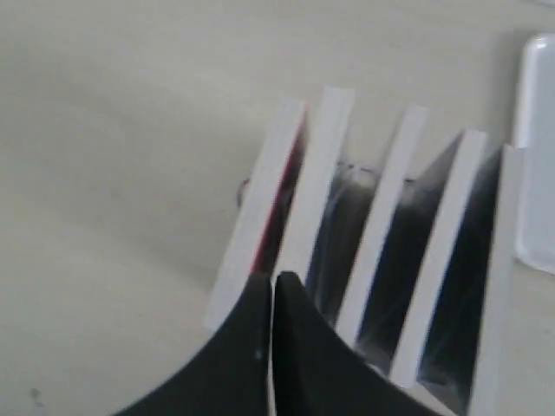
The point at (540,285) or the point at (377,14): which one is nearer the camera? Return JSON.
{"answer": "point at (540,285)"}
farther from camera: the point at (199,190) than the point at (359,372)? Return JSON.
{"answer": true}
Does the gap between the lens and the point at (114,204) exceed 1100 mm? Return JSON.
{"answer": false}
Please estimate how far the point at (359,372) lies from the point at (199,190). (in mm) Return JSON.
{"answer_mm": 429}
